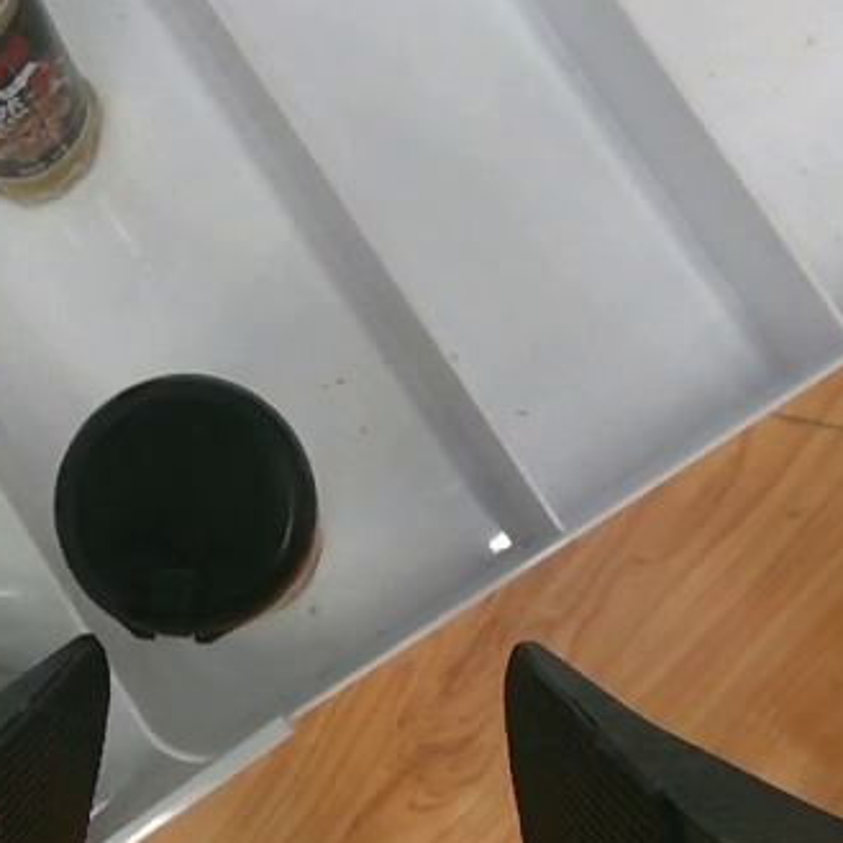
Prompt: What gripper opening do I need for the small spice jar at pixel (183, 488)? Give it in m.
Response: 0.040m.

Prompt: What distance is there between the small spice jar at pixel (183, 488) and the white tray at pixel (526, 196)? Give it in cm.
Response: 15.4cm.

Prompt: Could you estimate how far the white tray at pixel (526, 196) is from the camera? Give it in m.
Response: 0.260m.

